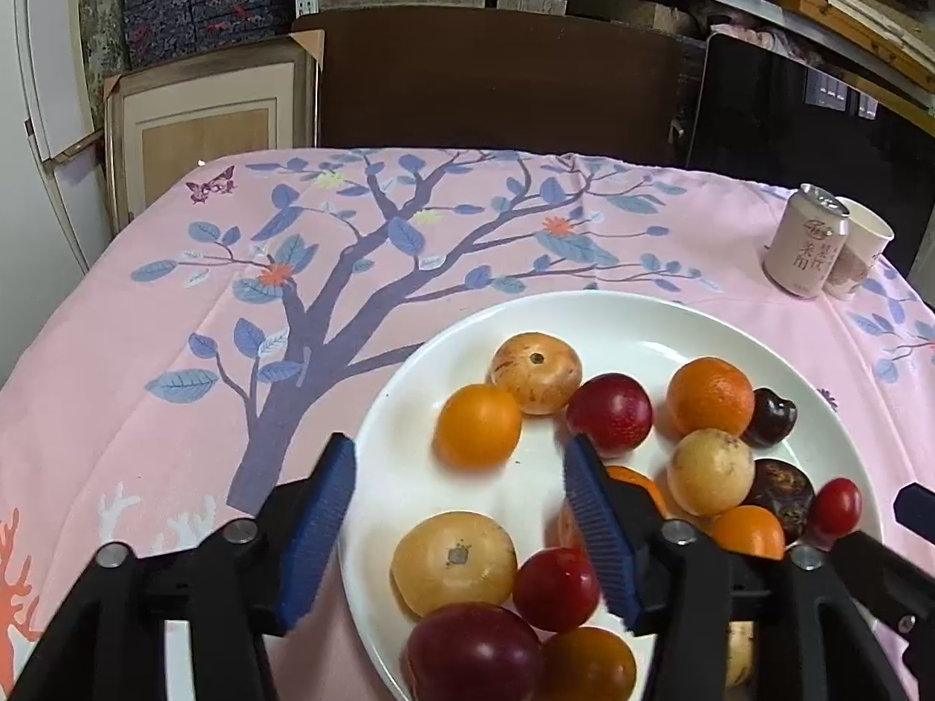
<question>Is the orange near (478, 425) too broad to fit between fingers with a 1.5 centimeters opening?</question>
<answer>Yes</answer>
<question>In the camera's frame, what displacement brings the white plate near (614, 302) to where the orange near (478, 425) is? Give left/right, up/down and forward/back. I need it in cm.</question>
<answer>Left by 8.3 centimeters, down by 5.6 centimeters, back by 6.7 centimeters</answer>
